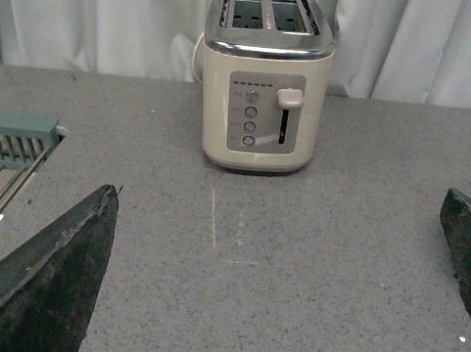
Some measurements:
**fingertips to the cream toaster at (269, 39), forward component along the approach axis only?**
0.347 m

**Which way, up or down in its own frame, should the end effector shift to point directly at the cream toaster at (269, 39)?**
Down

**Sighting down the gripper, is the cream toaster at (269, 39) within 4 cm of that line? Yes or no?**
No

